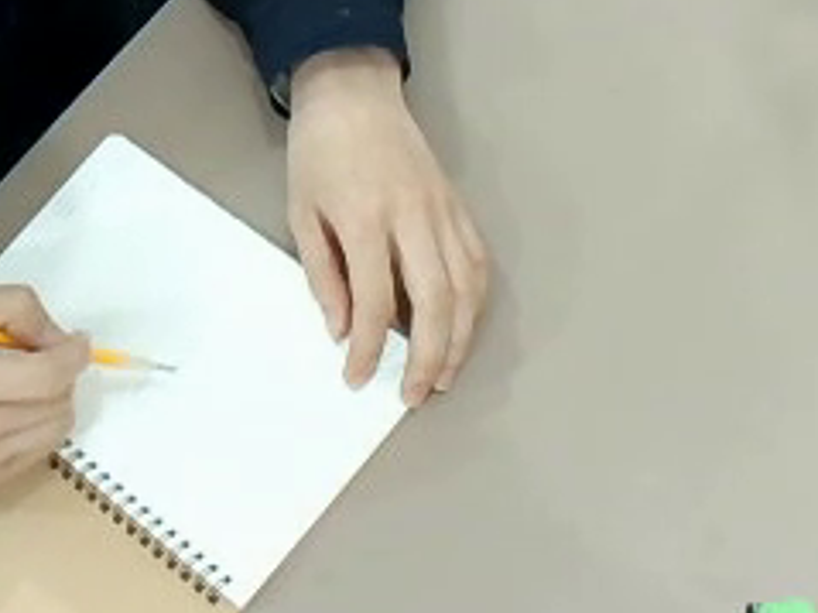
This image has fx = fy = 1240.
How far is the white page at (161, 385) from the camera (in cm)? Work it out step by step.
True span ≈ 13.1 cm
Opposite edges: (96, 460), (279, 251)
Span in pixels = √((279 − 96)² + (460 − 251)²) = 278 px
Depth = focal length × true span ÷ span in pixels = 1240 × 13.1 ÷ 278 = 58.4 cm
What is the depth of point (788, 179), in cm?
56.4
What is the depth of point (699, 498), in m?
0.519
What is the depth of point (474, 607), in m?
0.519
